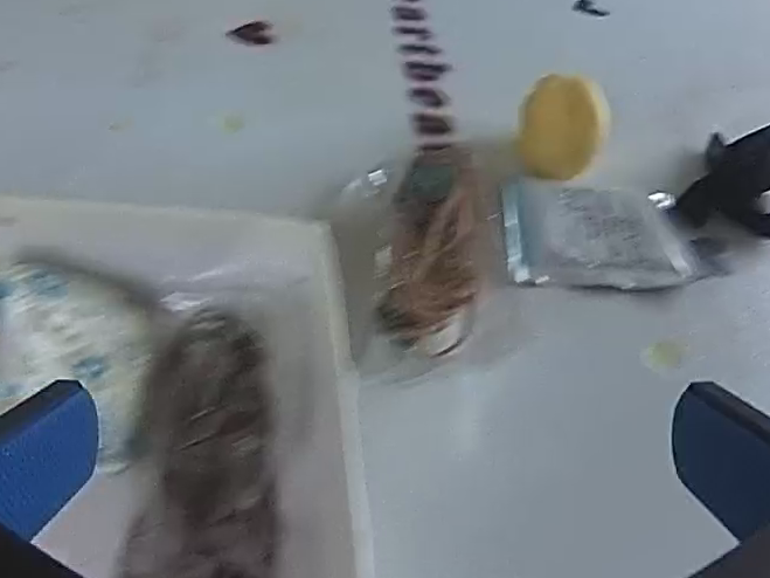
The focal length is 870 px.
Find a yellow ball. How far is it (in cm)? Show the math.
Pixel: (563, 111)
Endpoints: (554, 181), (571, 73)
Span in pixels = √((571 - 554)² + (181 - 73)²) = 109 px
True span ≈ 5.6 cm
Depth = focal length · true span / span in pixels = 870 · 5.6 / 109 = 44.7 cm
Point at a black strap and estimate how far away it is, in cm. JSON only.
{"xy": [744, 181], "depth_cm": 44.1}
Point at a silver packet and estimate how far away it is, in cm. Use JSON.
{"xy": [592, 234], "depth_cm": 41.7}
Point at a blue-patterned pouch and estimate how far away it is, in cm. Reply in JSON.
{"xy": [37, 351], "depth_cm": 27.2}
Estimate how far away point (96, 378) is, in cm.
27.9
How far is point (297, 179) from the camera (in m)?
0.423
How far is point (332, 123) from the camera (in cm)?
46.4
